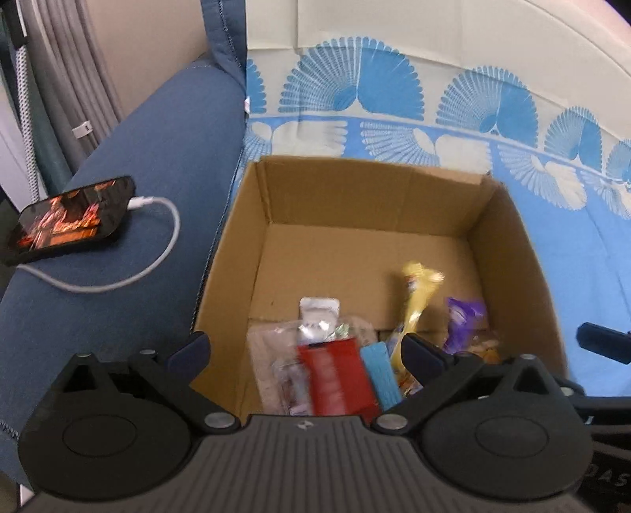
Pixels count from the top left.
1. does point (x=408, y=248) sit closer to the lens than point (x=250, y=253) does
no
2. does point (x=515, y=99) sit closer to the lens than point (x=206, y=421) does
no
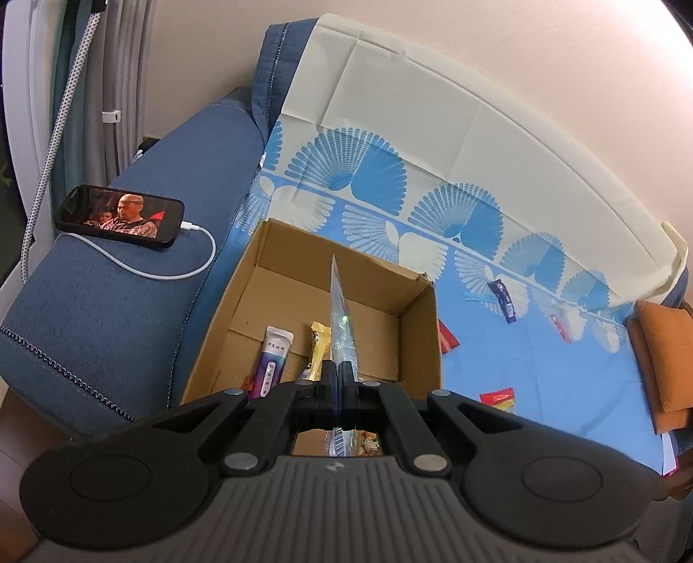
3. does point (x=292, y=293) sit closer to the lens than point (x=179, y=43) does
yes
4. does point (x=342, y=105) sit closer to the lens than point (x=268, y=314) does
no
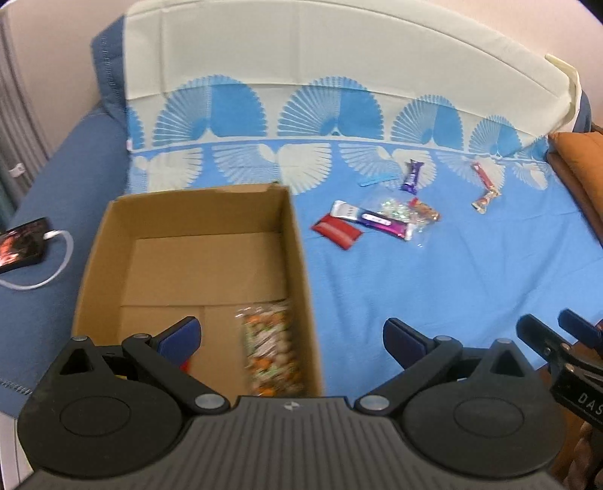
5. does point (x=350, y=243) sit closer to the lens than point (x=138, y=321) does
no
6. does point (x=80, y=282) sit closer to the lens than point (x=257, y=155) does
yes
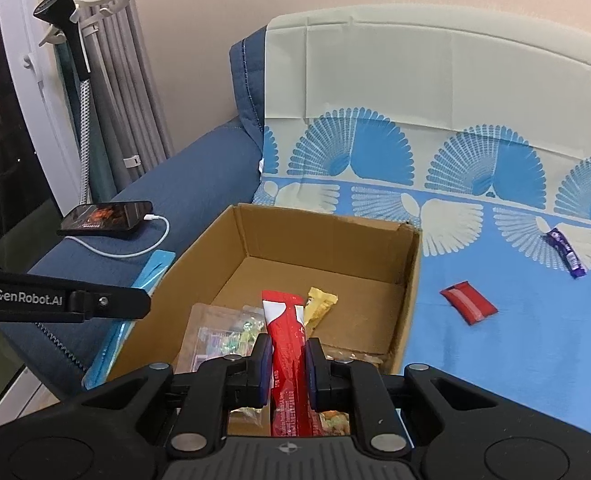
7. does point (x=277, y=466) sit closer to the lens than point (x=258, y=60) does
yes
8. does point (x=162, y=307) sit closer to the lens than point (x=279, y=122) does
yes
